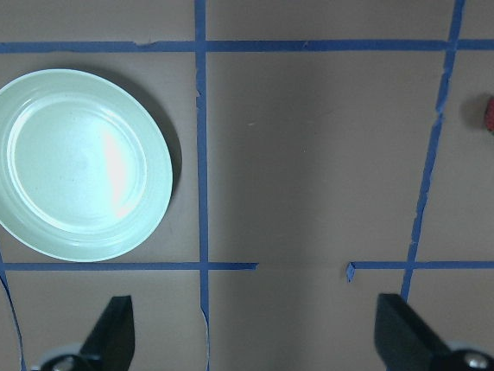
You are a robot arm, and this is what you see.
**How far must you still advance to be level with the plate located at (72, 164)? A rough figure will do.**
Looks like 27 cm.

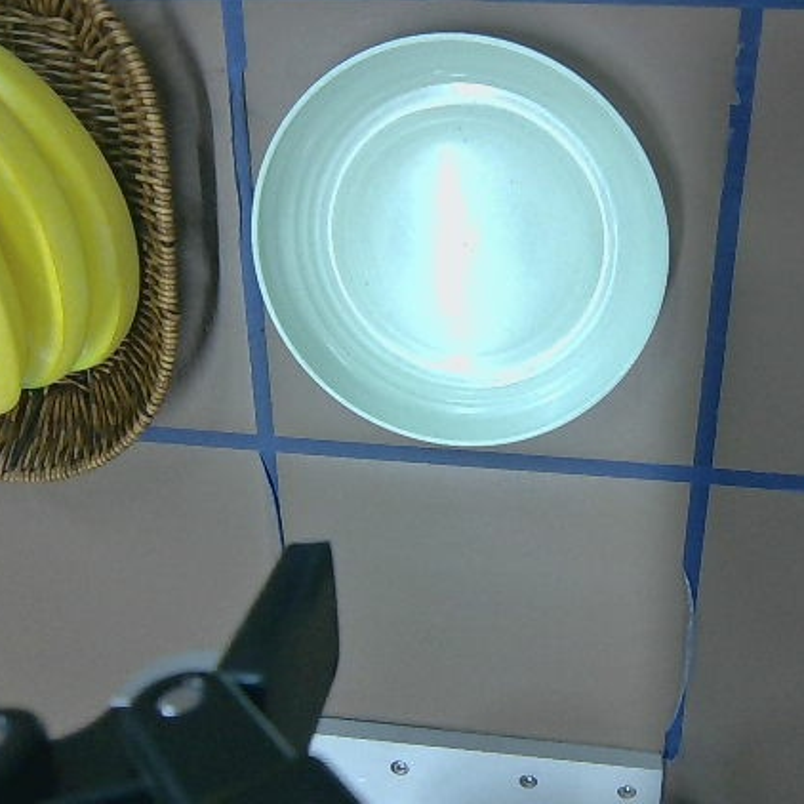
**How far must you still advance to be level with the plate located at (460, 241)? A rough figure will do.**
Looks like 29 cm.

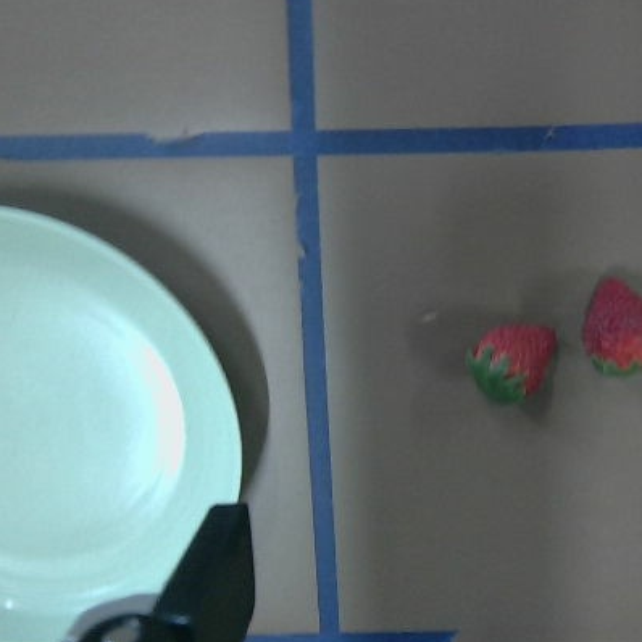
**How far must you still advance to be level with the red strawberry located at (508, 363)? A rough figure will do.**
Looks like 15 cm.

